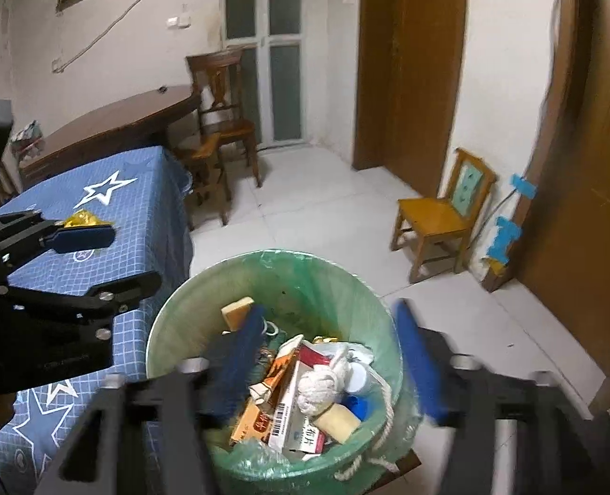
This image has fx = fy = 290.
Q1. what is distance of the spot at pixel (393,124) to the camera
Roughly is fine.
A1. That's 68 in.

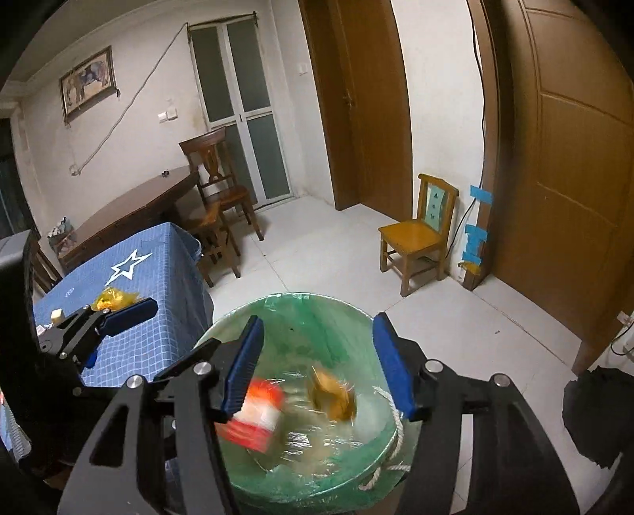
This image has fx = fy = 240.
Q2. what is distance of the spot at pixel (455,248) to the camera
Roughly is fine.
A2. That's 42 in.

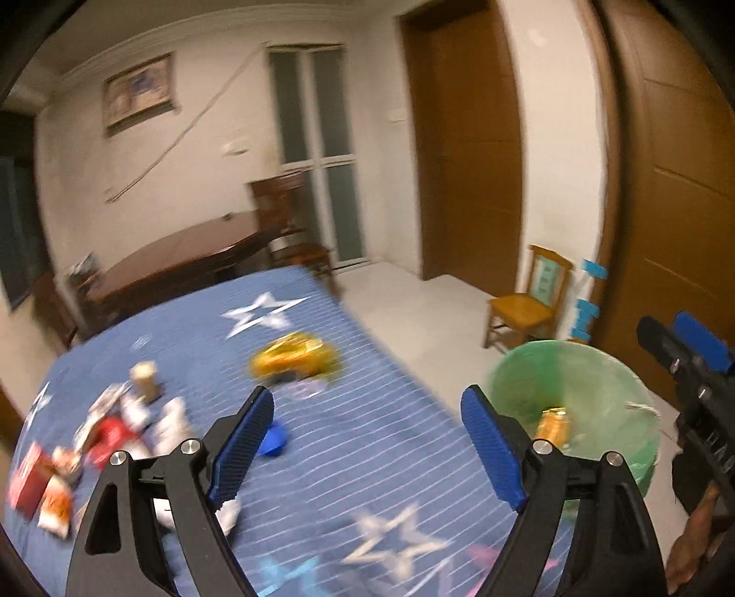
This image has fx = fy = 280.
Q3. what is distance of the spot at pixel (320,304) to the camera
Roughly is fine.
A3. That's 19 in.

